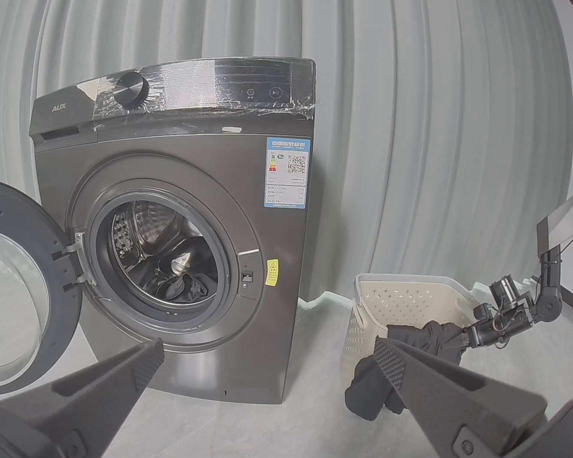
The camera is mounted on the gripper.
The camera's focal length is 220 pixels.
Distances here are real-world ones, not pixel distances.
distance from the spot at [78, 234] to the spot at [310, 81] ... 55 cm
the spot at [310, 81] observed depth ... 30 cm
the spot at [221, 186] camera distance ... 35 cm
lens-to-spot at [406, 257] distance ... 111 cm
